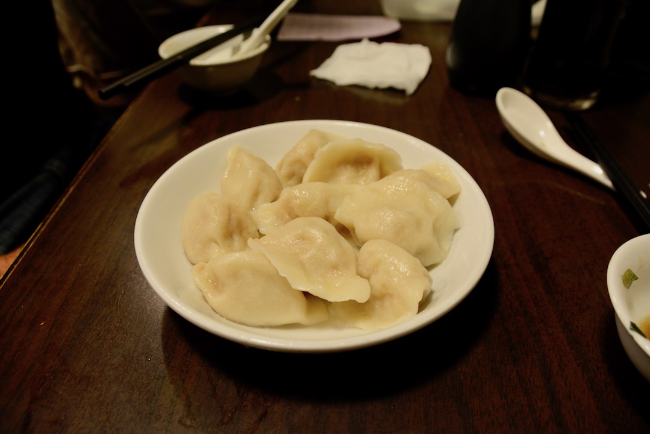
Prompt: Give an estimate of the overall length of the steamed dumpling seen at (254, 292).
A. 4.8 cm
B. 7.0 cm
Response: B. 7.0 cm

Prompt: Jaw opening for the steamed dumpling seen at (254, 292)?
A. 5.8 cm
B. 1.9 cm
C. 1.1 cm
D. 3.3 cm
Response: D. 3.3 cm

Prompt: Which lies at a shorter distance from the camera: the white ceramic spoon seen at (542, 134) or the steamed dumpling seen at (254, 292)?
A. the white ceramic spoon
B. the steamed dumpling
Response: B. the steamed dumpling

